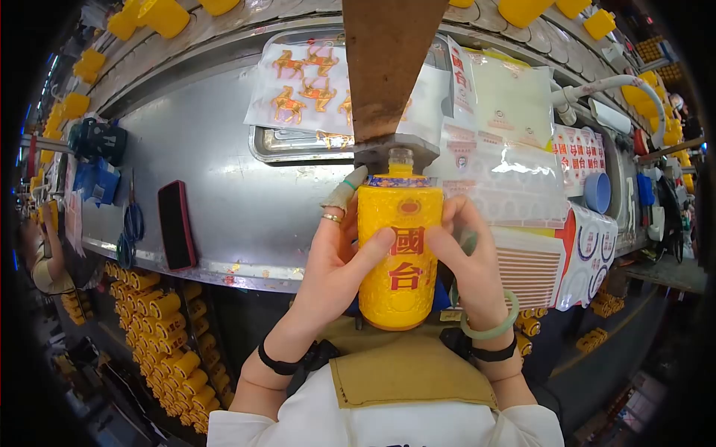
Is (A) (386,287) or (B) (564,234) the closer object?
(A) (386,287)

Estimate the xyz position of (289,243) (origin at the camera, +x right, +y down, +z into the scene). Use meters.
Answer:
(-0.117, 0.041, 0.340)

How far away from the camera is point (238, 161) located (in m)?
0.333

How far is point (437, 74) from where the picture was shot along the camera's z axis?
0.329 metres

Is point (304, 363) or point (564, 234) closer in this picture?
point (304, 363)

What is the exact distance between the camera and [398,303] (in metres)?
0.215

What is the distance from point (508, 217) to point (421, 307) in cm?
23.2

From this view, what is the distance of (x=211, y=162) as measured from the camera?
0.333 metres

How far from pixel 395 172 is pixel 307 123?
0.186m

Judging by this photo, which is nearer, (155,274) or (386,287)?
(386,287)

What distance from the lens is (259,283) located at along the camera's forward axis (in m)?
0.339

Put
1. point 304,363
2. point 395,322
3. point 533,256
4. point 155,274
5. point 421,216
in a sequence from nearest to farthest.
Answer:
point 421,216
point 395,322
point 304,363
point 533,256
point 155,274

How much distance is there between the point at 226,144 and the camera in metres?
0.333

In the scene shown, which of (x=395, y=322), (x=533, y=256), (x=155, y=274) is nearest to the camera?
(x=395, y=322)

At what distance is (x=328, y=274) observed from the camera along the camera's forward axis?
19.4 cm

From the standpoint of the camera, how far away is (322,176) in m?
0.338

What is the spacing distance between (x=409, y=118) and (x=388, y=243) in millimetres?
224

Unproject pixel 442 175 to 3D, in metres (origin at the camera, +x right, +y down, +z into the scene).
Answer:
(0.115, -0.061, 0.325)

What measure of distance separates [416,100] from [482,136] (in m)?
0.121

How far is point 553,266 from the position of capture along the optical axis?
33.9cm

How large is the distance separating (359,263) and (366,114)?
12.2 cm

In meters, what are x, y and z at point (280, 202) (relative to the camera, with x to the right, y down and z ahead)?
(-0.131, -0.021, 0.338)

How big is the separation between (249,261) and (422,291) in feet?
0.904
